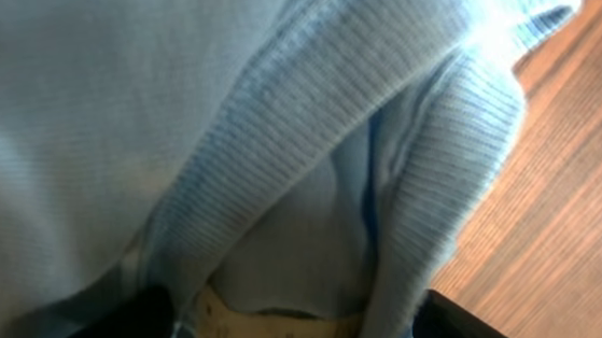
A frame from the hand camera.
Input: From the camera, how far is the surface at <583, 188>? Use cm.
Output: approx. 11.7 cm
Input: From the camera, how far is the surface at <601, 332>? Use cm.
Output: approx. 14.8 cm
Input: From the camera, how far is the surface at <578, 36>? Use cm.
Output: approx. 10.0 cm
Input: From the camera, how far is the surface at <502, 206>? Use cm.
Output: approx. 11.7 cm
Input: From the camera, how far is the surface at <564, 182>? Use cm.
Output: approx. 11.5 cm
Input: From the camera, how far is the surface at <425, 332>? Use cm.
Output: approx. 8.4 cm
